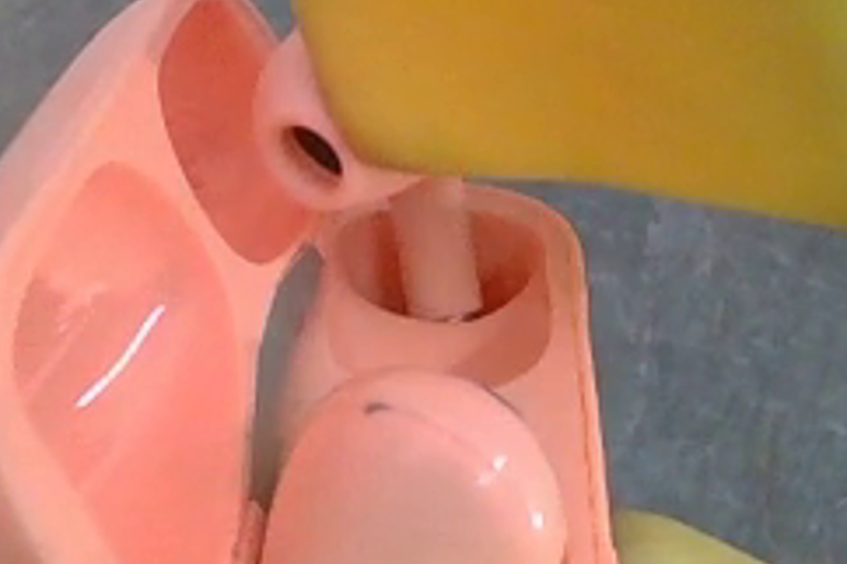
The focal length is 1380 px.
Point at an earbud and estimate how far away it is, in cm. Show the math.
Location: (414, 534)
Endpoints: (264, 556), (561, 556)
Apparent span = 561 - 264 = 297 px
Actual span ≈ 1.5 cm
Distance from the camera = focal length * actual span / apparent span = 1380 * 1.5 / 297 = 7.0 cm
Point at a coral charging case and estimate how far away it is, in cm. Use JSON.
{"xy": [127, 331], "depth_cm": 7.4}
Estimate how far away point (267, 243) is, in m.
0.092
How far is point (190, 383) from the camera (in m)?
0.075
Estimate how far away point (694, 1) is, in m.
0.071
